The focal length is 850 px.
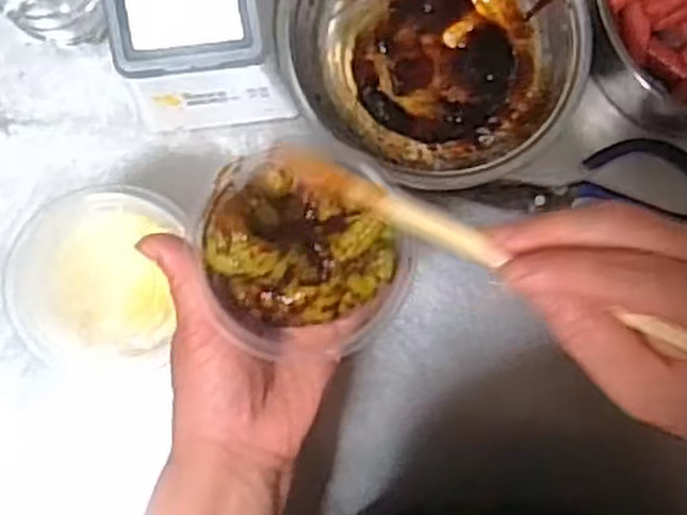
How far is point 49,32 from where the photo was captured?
570 millimetres

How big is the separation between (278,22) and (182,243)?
0.167 meters

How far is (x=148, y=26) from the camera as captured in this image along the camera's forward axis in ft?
2.013

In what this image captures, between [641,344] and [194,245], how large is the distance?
0.210 meters

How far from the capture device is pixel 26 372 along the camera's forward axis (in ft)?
1.850

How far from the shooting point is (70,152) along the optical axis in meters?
0.581

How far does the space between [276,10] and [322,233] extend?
16.0 cm

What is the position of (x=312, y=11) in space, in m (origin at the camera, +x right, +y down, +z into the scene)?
(-0.015, -0.152, 0.529)

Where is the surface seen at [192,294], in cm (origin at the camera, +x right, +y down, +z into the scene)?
(-6.6, 1.6, 40.8)

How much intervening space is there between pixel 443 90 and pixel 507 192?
3.22 inches

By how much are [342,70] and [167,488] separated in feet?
0.920

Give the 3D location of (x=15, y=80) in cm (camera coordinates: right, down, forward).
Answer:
(-20.3, -11.4, 58.0)

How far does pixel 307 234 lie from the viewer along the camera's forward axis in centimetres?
42.2

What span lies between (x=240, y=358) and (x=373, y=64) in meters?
0.249

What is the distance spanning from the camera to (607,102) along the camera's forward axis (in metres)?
0.554

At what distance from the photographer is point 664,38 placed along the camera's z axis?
21.72 inches

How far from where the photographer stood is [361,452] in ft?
1.816

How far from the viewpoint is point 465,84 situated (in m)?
0.563
